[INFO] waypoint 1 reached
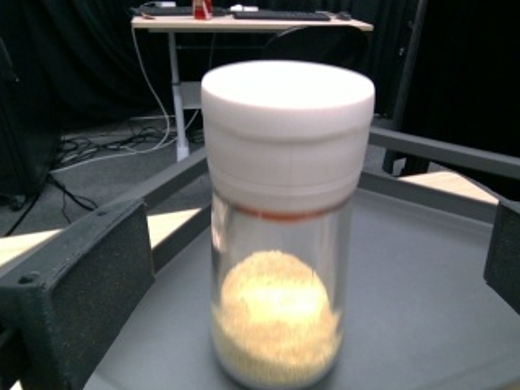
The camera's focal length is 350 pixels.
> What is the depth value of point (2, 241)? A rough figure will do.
0.5 meters.
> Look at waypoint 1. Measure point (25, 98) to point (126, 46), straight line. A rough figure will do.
0.6 meters.
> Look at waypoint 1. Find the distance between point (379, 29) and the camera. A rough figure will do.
2.2 meters.
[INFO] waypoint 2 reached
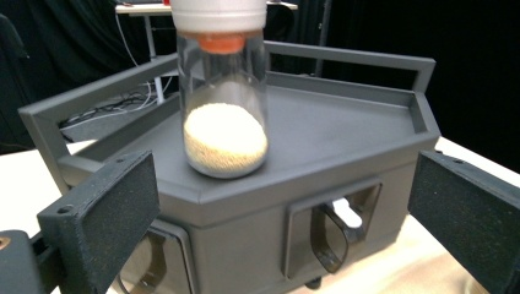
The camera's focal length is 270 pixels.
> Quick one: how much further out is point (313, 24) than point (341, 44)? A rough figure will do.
1.0 meters.
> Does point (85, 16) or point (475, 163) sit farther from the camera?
Point (85, 16).
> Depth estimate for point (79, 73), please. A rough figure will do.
1.9 meters.
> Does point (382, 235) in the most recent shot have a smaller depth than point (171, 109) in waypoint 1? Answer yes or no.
Yes.
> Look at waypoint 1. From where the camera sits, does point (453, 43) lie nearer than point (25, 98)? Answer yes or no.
Yes.
